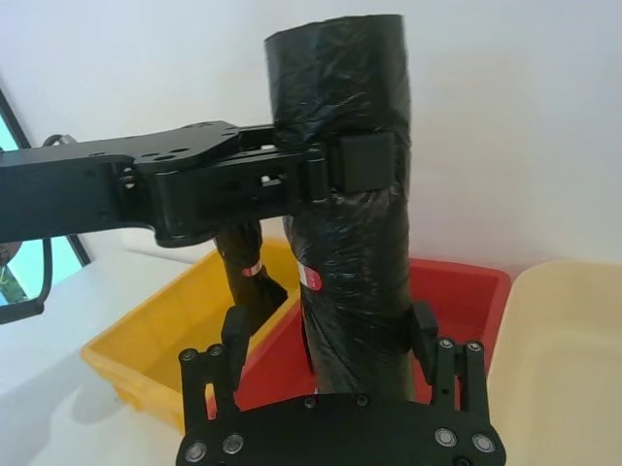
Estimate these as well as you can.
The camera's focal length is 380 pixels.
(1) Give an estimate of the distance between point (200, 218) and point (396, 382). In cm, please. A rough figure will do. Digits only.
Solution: 11
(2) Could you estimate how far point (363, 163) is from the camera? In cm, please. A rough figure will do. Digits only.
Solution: 12
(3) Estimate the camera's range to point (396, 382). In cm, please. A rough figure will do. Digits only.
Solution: 17
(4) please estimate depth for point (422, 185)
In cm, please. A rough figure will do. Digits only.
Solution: 38
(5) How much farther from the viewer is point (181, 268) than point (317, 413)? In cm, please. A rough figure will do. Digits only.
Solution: 53
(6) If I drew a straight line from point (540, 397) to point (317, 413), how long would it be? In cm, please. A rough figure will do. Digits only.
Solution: 29
